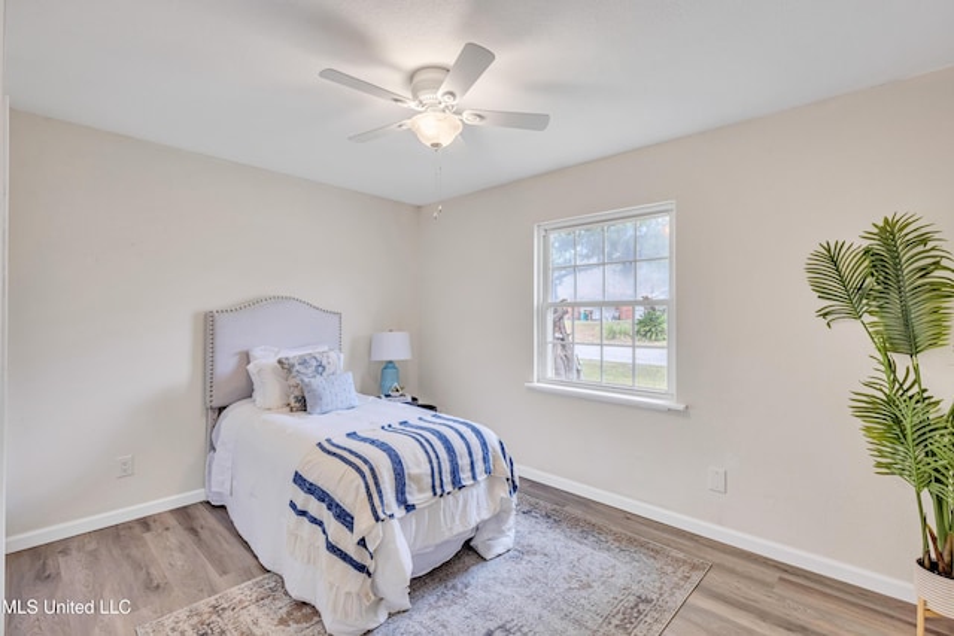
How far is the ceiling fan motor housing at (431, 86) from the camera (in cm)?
204.3
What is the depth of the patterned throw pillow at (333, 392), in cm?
292.0
